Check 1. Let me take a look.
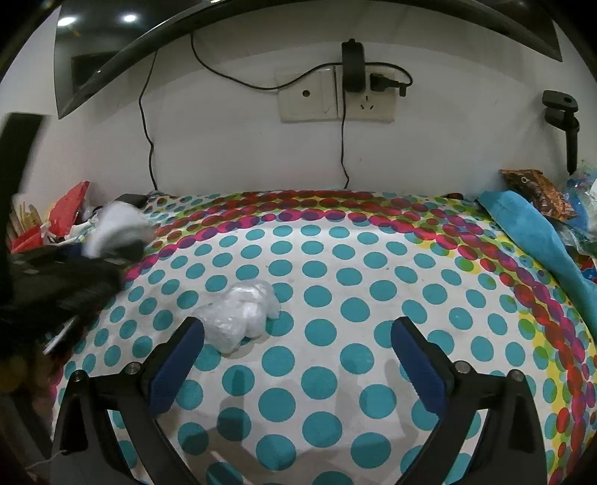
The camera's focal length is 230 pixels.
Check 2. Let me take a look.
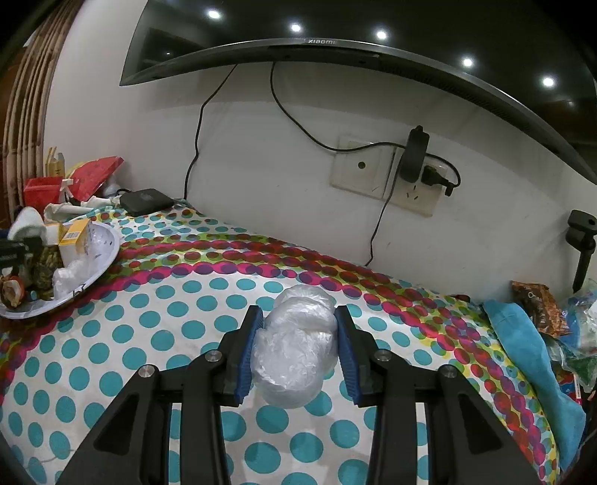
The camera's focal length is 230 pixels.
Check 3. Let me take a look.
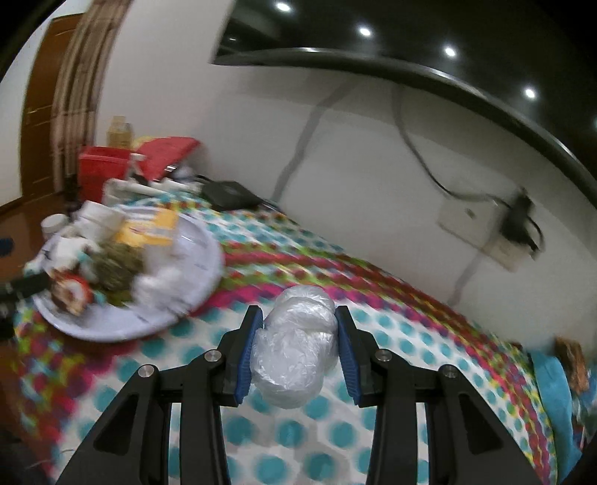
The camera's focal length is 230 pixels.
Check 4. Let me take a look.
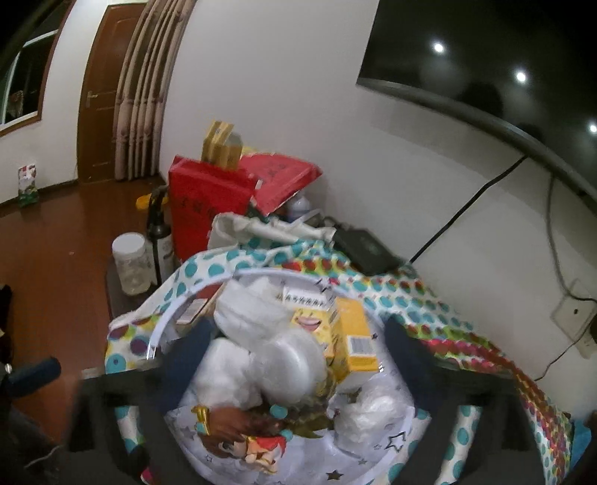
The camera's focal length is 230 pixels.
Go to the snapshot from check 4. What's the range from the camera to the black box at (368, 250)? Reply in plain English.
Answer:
I'd estimate 40.3 centimeters.
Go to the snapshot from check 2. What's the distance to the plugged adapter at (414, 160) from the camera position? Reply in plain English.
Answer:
It's 25.3 centimeters away.
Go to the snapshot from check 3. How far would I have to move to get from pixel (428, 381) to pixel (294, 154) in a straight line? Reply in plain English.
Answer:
Approximately 43.7 centimeters.
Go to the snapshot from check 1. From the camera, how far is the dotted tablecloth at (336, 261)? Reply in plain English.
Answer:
Close to 22.9 centimeters.
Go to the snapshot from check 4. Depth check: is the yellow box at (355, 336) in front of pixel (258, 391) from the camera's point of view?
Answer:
No
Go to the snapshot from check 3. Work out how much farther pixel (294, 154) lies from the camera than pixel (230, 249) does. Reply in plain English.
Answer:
It's 9.9 centimeters farther away.
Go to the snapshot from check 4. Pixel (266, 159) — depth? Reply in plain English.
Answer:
It's roughly 53.5 centimeters from the lens.
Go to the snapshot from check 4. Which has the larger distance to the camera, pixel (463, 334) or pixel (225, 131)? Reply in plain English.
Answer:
Pixel (225, 131) is more distant.
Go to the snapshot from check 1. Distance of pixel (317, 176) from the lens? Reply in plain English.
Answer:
The camera is 36.1 centimeters from pixel (317, 176).
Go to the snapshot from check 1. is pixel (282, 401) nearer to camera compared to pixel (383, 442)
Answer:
No
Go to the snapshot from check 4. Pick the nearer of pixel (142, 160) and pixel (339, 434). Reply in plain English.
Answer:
That's pixel (339, 434).
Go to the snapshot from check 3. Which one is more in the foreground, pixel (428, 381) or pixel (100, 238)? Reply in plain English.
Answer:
I'd say pixel (428, 381).
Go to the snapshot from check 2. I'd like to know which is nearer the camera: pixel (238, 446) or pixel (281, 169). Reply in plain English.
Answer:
Pixel (238, 446), I think.
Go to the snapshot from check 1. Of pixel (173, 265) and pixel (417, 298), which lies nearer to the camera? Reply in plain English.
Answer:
Closer: pixel (417, 298)
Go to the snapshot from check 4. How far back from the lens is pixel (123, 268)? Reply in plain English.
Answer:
Depth: 34.2 centimeters.
